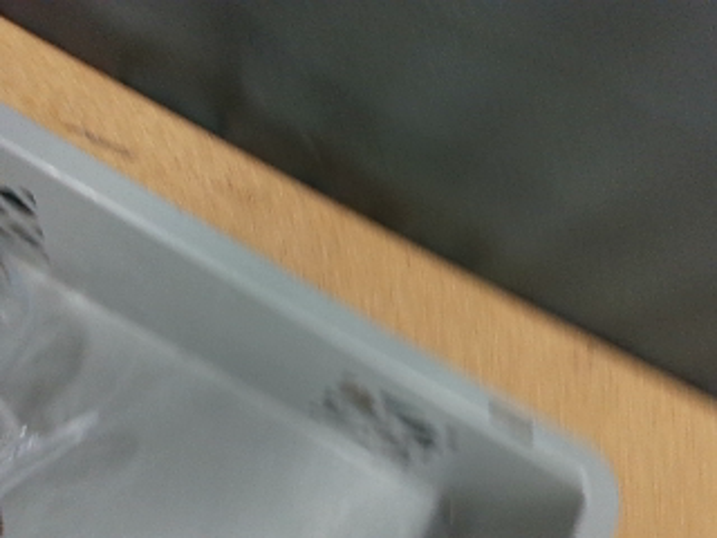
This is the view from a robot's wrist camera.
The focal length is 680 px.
1. I'd like to know the distance between the surface at <272, 341> and the surface at <608, 518>. In millimeters, please. Reply in plain English.
I get 157 mm.
2. camera to the surface at <637, 305> distance pls
In millimeters, please. Reply in plain English.
It's about 452 mm away.
3. What distance separates the surface at <635, 167> from the camera? In millimeters, please. Reply in plain English.
It's about 348 mm away.
4. How far from the camera would you say the surface at <193, 337> is? In millimeters, please. Reply in plain English.
The surface at <193, 337> sits about 345 mm away.
5. In terms of depth, which comes first from the camera: the surface at <343, 63> or the surface at <608, 518>? Reply in plain English.
The surface at <608, 518>, it seems.
6. Camera distance of the surface at <272, 341>? In millimeters, please. Reply in plain English.
303 mm, roughly.
7. Let me know the depth of the surface at <66, 512>. In millimeters, please. Reply in plain English.
Somewhere near 326 mm.
